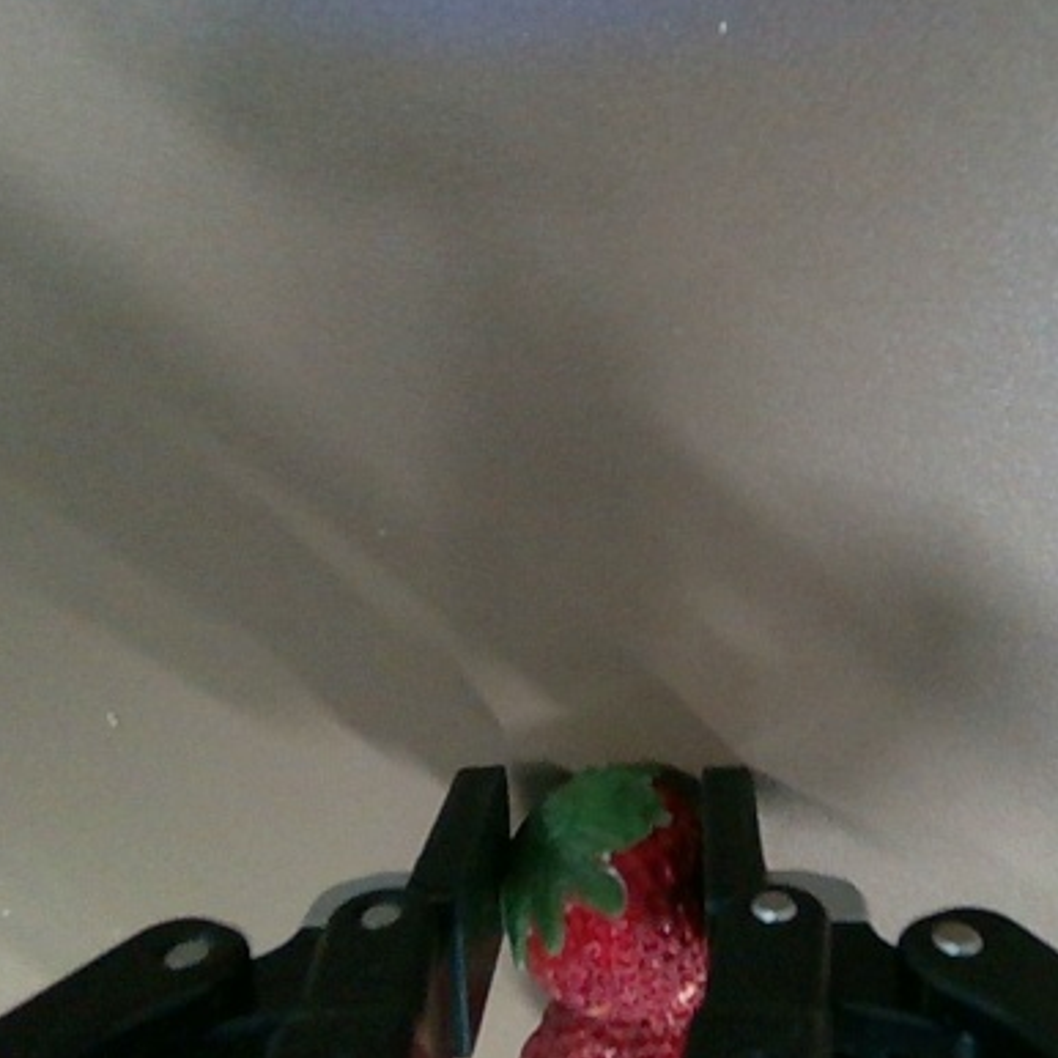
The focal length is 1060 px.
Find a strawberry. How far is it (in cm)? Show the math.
Location: (604, 892)
Edges: (597, 770), (609, 1019)
Apparent span = √((609 - 597)² + (1019 - 770)²) = 249 px
Real span ≈ 3.3 cm
Depth = focal length × real span / apparent span = 1060 × 3.3 / 249 = 14.0 cm
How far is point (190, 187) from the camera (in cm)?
14.0
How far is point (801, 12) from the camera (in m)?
0.118
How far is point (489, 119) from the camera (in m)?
0.129
